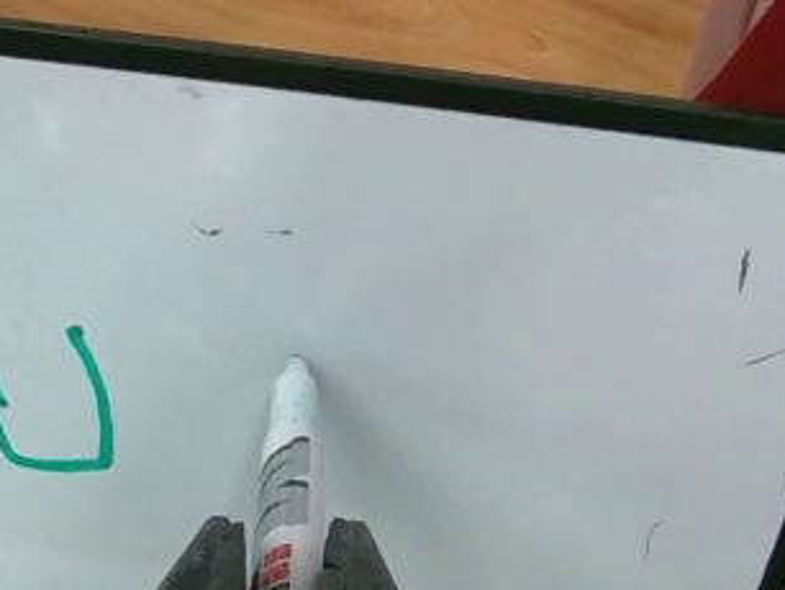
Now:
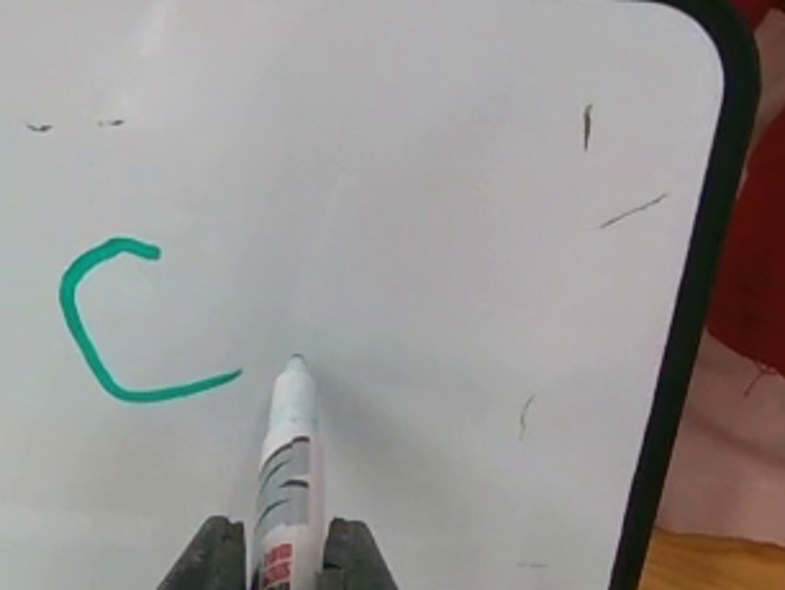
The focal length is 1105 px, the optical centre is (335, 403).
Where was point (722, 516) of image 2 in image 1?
out of view
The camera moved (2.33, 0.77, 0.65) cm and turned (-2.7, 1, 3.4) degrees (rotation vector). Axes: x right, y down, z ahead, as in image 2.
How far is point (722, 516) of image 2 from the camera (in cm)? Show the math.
Same point in image 1: out of view, so can't triangulate
Depth by eye ~ 32.4 cm
